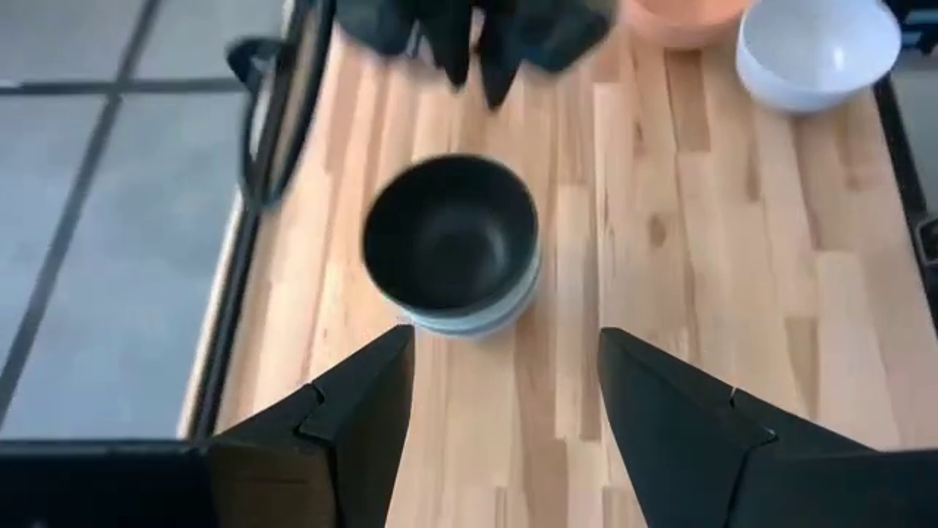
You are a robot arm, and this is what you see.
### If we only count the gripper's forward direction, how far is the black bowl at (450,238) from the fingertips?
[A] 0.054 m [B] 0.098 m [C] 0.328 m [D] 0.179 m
[C]

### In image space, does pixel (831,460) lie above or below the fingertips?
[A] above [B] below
[B]

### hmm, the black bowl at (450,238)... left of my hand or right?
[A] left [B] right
[A]

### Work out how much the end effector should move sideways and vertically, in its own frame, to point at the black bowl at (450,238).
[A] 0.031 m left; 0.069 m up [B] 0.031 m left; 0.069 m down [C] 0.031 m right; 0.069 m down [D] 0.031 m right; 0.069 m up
[B]

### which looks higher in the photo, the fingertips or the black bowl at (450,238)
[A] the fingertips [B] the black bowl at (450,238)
[B]

